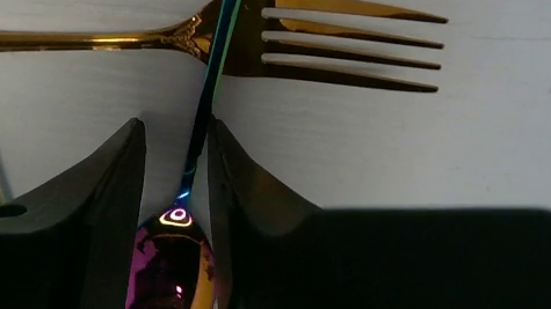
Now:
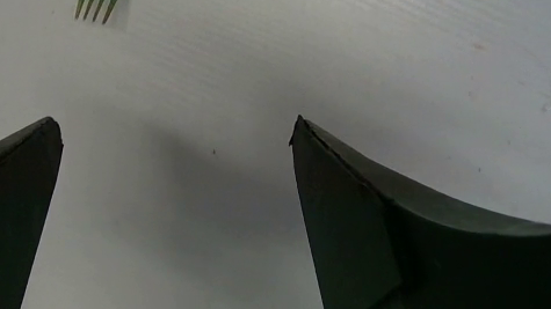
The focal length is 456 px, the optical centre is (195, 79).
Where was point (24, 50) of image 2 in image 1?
out of view
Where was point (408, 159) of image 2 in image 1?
out of view
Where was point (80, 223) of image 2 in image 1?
out of view
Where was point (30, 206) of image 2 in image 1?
on the gripper
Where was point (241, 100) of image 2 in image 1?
out of view
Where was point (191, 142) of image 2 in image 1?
out of view
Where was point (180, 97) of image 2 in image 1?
out of view
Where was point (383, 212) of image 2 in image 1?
on the gripper
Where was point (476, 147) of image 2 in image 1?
out of view
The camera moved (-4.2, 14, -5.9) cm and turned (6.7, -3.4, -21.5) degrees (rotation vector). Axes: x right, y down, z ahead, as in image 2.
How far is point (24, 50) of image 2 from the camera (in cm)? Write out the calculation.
Same point in image 1: out of view, so can't triangulate
Depth by eye ≈ 25.3 cm
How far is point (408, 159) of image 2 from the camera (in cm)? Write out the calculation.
Same point in image 1: out of view, so can't triangulate
Depth by eye ≈ 21.6 cm
